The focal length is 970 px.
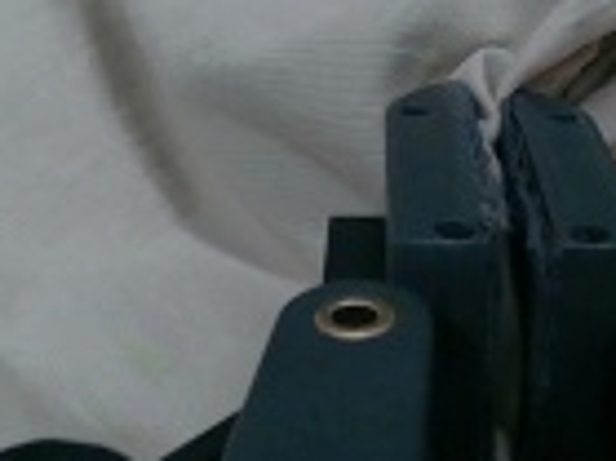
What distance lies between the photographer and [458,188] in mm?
83

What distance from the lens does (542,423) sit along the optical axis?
3.16 inches

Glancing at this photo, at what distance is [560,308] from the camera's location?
78 mm

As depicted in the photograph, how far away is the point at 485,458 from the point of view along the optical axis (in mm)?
79

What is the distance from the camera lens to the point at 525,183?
8.7 centimetres

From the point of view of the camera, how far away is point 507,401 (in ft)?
0.270

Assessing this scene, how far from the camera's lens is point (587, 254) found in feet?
0.249
